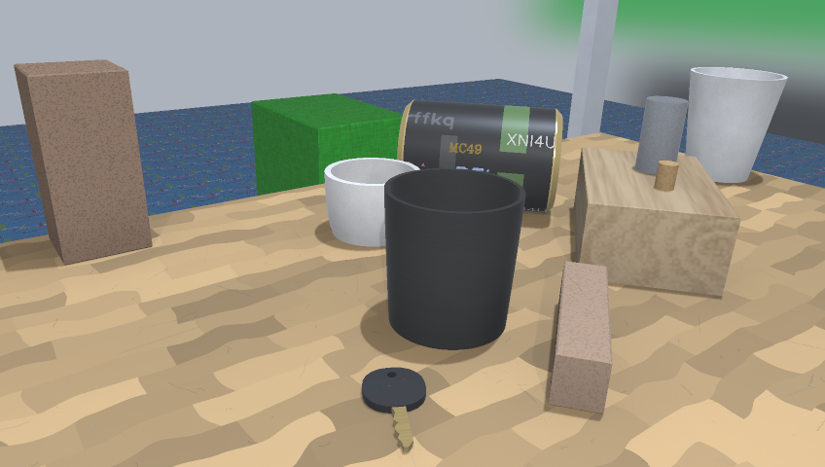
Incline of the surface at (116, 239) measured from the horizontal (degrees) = 90
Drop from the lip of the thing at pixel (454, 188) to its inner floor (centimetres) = 7
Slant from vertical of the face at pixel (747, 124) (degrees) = 7
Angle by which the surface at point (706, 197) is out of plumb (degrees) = 90
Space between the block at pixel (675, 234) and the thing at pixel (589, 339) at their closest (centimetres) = 3
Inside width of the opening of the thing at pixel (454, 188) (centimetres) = 6
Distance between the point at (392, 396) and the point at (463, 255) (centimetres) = 7
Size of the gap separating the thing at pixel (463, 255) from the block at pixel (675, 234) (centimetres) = 6
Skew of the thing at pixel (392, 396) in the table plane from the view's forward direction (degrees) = 9
